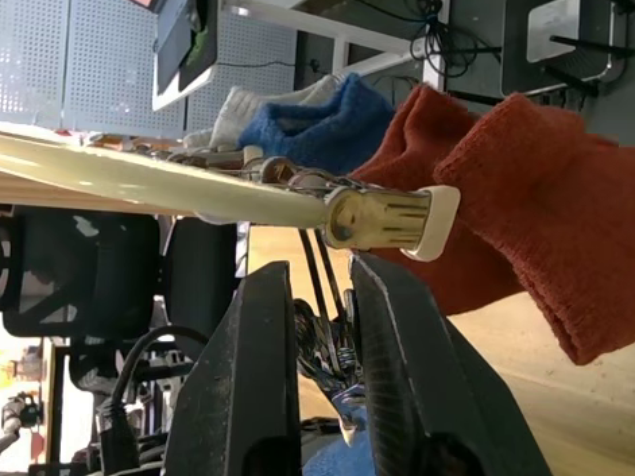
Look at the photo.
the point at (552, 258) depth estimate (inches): 5.6
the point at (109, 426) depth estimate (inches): 9.1
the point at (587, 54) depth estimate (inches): 39.2
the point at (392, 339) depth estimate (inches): 3.0
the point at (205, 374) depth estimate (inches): 2.8
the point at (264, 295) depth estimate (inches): 3.2
